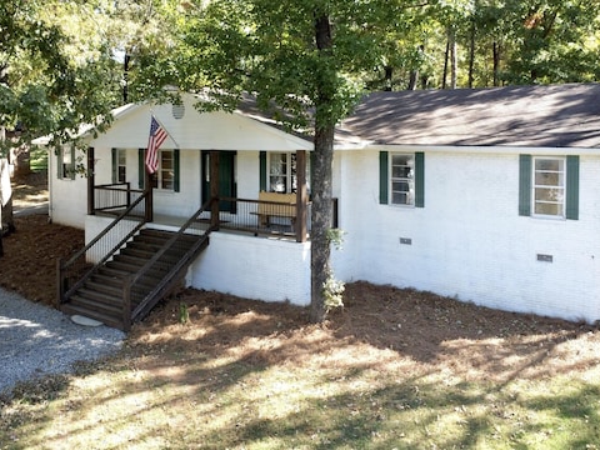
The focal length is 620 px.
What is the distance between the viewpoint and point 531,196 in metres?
12.9

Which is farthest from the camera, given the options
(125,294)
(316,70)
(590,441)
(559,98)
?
(559,98)

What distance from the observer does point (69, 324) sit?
13.1 meters

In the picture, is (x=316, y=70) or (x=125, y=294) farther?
(x=125, y=294)

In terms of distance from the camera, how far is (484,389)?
30.9ft

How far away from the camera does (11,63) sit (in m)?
15.2

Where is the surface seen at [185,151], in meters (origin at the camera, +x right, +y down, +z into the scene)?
(-3.15, -2.01, 17.08)

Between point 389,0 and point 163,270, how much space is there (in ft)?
25.2

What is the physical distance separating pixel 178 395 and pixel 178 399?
143 millimetres

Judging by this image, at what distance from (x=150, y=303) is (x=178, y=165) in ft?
16.9

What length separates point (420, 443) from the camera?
7829 mm

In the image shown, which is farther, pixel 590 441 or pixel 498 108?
pixel 498 108

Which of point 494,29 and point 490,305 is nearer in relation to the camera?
point 490,305

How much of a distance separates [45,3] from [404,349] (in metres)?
9.76

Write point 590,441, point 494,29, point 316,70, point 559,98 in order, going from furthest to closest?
point 494,29
point 559,98
point 316,70
point 590,441

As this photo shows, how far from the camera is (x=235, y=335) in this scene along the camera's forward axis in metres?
12.1

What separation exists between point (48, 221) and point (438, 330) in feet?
51.9

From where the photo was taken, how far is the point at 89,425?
8.45m

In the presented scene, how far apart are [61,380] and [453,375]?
6275 mm

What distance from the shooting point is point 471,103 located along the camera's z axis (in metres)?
16.2

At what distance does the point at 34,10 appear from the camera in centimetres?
1114

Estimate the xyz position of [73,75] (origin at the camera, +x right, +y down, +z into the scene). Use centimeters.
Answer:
(-433, -285, 1175)

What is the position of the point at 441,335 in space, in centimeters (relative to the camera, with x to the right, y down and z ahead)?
(264, 206, 1173)
